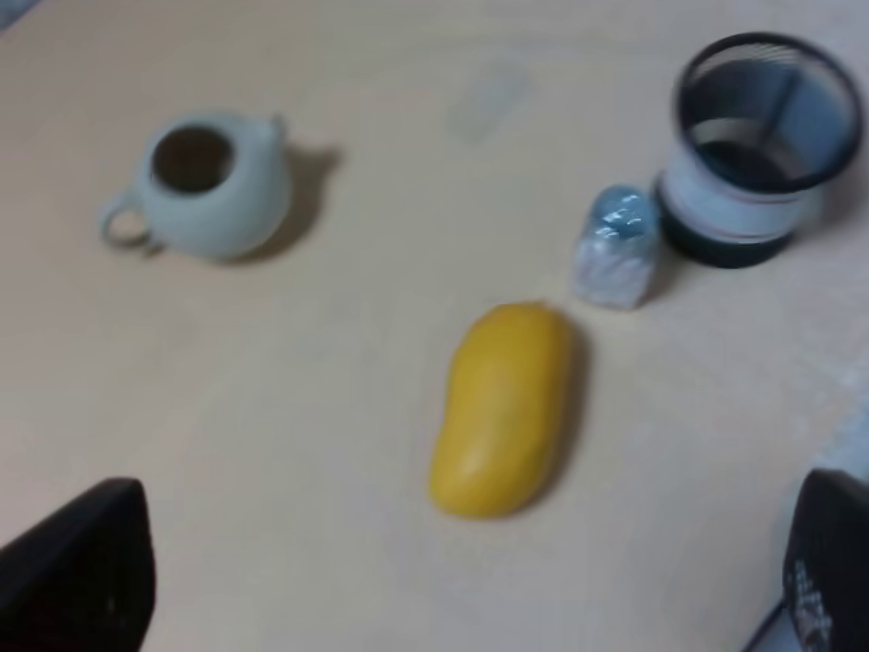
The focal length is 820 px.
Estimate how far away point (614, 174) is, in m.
0.49
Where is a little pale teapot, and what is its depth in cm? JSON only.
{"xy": [209, 193], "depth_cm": 44.5}
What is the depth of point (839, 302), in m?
0.45
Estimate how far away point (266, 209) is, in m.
0.46
